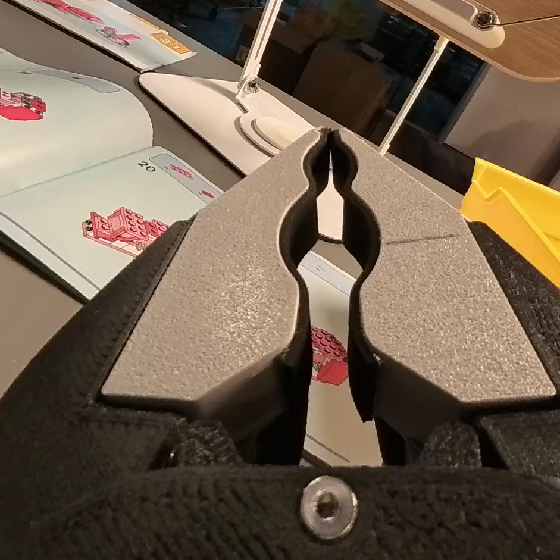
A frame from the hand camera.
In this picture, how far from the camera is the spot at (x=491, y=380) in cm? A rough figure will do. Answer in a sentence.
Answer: The camera is 7 cm from the spot at (x=491, y=380).
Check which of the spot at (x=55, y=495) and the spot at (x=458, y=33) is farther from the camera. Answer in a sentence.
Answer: The spot at (x=458, y=33) is deeper.
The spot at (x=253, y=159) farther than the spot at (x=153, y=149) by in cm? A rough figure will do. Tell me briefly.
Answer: Looks like 5 cm.
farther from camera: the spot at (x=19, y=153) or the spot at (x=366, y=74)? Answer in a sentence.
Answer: I'd go with the spot at (x=366, y=74).
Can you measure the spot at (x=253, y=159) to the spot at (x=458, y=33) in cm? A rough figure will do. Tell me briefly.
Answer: Straight line: 17 cm.
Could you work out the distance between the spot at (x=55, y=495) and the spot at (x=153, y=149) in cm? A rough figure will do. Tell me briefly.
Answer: Estimated: 27 cm.
